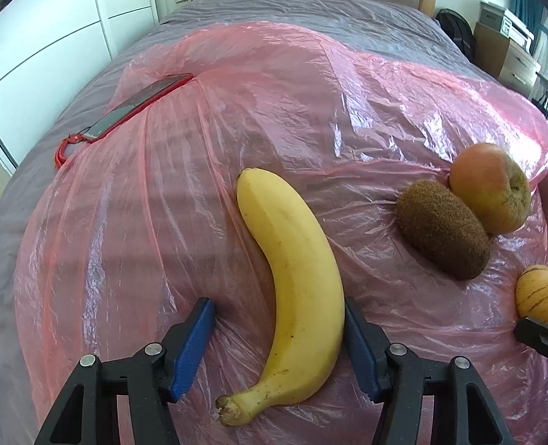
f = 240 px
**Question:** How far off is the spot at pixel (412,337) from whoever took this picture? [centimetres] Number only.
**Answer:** 9.1

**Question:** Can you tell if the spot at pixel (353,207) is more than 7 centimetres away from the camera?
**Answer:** yes

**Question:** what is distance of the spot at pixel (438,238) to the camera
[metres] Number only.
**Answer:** 0.103

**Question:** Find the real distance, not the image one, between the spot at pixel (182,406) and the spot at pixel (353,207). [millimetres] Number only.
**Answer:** 133

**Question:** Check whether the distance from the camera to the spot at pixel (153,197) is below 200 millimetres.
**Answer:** yes

